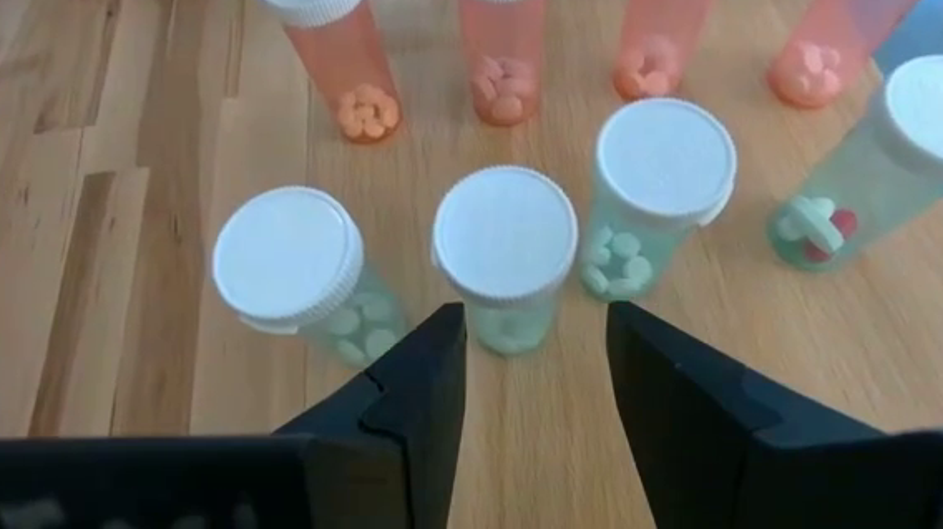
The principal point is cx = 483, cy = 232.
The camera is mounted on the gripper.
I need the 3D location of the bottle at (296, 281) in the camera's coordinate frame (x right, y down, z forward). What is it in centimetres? -3.5, 0.9, 9.5
